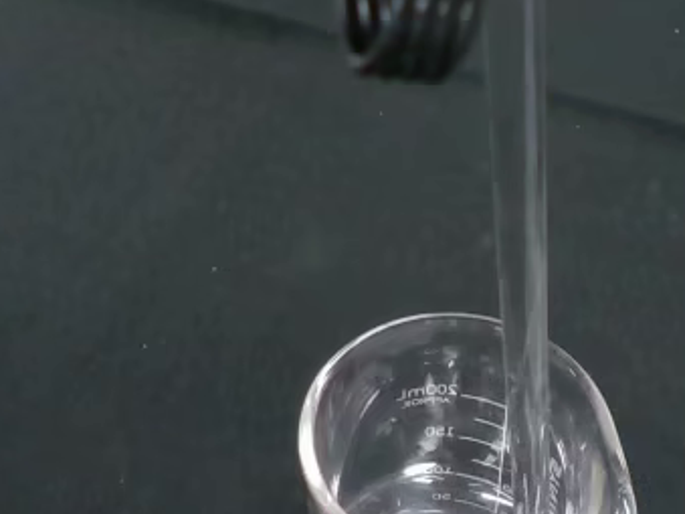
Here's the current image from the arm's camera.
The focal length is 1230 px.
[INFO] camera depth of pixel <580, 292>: 0.427 m
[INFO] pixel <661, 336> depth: 0.413 m
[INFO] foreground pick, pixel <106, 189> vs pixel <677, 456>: pixel <677, 456>
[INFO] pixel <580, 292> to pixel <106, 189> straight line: 0.180 m
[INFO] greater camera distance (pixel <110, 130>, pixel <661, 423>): pixel <110, 130>
